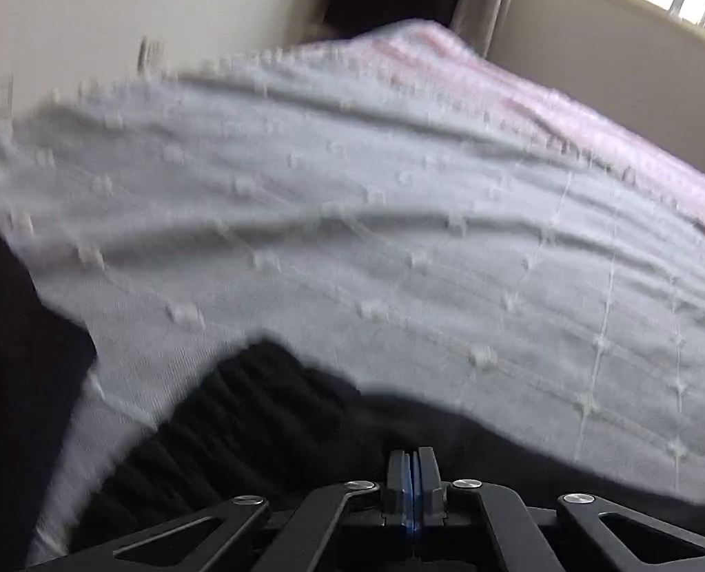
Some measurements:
distance from camera to the spot at (x=457, y=242)	0.38 m.
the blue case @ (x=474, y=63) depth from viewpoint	Not found.
grey bedspread pixel	(x=406, y=248)
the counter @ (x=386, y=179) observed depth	Not found.
measured distance the spot at (x=450, y=216) to the spot at (x=76, y=9)	1.02 m.
